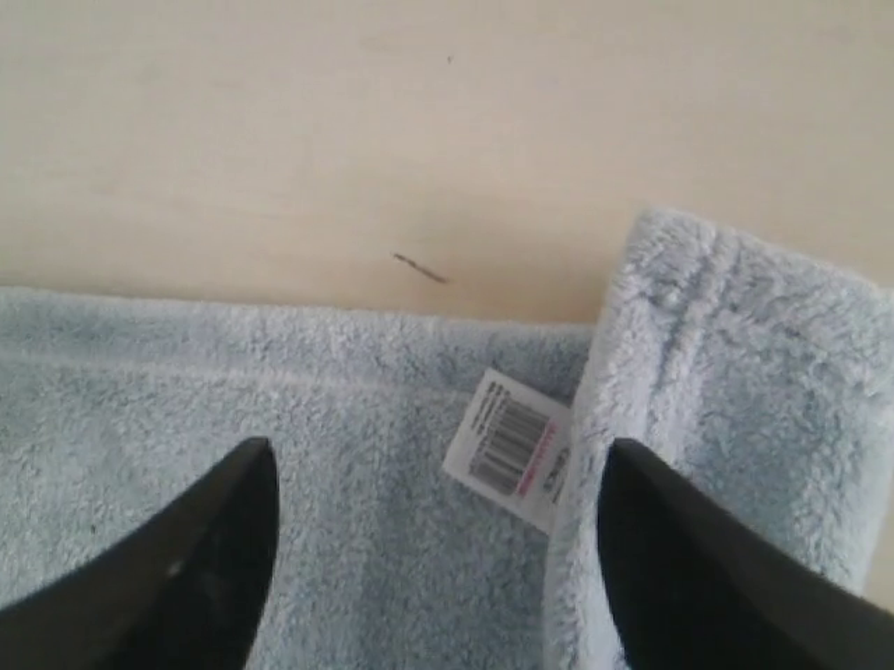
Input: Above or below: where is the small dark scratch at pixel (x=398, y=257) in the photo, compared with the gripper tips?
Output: Above
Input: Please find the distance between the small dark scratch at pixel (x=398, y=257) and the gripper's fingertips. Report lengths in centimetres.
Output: Around 8.8cm
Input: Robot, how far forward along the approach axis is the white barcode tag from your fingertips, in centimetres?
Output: Around 5.4cm
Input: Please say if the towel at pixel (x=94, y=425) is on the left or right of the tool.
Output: Left
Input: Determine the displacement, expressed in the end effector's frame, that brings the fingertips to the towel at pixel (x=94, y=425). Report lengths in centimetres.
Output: Left: 10.4cm / down: 3.5cm / forward: 8.3cm
